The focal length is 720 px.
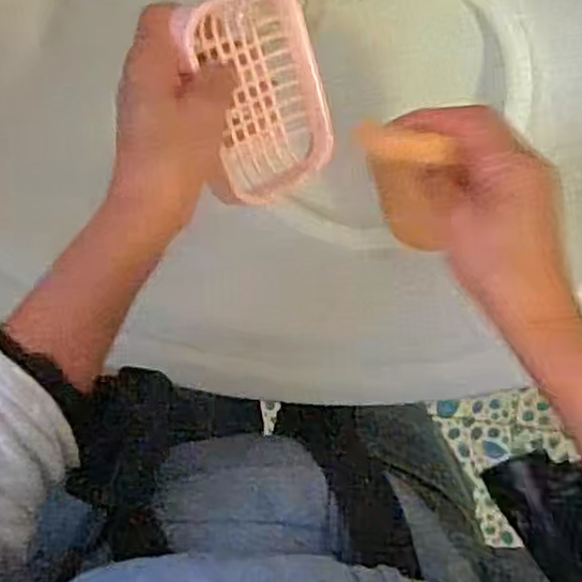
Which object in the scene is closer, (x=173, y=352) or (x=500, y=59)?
(x=173, y=352)

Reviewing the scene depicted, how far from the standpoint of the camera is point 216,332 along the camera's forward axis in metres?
0.501

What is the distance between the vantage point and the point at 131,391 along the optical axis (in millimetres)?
367

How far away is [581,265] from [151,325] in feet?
0.958

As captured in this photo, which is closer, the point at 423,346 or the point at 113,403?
the point at 113,403

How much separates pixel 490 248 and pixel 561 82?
20.0cm

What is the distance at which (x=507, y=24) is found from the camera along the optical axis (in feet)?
1.754

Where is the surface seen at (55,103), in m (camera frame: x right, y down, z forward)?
(-0.181, -0.145, 0.521)

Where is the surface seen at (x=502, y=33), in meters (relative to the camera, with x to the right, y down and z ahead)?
(0.152, -0.190, 0.539)

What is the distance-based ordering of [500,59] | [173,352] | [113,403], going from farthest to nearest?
[500,59] → [173,352] → [113,403]

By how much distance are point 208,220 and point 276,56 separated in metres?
0.127

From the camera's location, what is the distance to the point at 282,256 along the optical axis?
1.684 ft

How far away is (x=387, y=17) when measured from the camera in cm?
57.2

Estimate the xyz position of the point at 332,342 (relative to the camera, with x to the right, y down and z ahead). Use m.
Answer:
(0.026, 0.034, 0.513)

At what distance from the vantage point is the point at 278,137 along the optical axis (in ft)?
1.454

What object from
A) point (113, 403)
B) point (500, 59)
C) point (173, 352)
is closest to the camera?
point (113, 403)

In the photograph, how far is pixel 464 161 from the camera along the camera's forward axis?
15.78 inches

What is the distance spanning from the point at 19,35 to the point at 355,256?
11.40 inches

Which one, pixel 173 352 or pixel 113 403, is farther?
pixel 173 352

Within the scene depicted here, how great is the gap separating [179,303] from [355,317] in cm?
12.2

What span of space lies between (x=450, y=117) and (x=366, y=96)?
215 millimetres

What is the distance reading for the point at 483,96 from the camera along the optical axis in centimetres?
56.4

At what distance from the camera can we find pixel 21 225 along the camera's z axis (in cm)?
52.0
